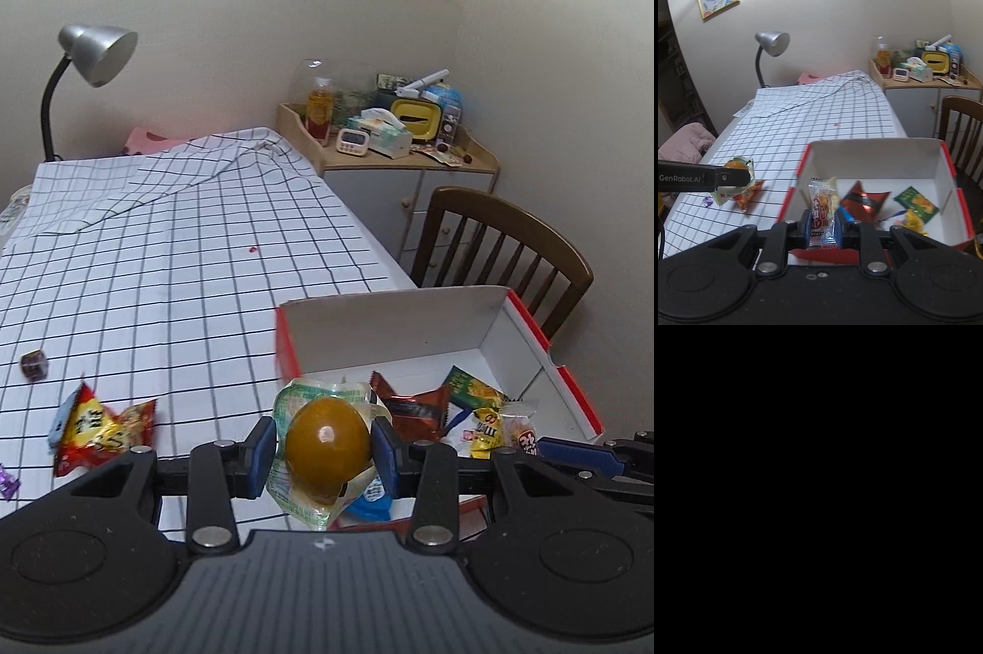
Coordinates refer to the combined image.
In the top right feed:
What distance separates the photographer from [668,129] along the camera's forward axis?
1711 millimetres

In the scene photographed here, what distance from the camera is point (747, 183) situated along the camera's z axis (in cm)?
17.3

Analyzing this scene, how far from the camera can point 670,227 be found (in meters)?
0.42

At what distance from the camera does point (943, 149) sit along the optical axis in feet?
0.97

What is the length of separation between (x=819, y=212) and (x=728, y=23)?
130.1 cm

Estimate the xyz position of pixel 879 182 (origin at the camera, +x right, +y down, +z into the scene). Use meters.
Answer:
(0.132, 0.043, 0.402)

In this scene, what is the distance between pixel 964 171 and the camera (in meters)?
0.72

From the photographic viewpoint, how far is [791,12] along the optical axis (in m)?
0.81

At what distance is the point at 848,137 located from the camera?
0.56 metres

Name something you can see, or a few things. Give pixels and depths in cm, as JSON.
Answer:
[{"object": "dark red foil packet", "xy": [862, 201], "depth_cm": 31.5}, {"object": "red label", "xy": [818, 208], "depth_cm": 14.2}, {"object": "green packet", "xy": [917, 203], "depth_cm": 32.0}, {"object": "yellow packet", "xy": [914, 221], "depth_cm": 25.9}]

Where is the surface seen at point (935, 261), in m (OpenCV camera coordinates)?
(0.042, 0.036, 0.052)

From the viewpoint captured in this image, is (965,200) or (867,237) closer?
(867,237)

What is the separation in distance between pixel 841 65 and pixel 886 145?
2.863ft

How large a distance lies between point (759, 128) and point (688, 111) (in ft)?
10.93

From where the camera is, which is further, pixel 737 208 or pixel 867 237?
pixel 737 208

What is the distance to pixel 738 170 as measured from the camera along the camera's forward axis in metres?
0.16

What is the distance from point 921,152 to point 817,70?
933 millimetres
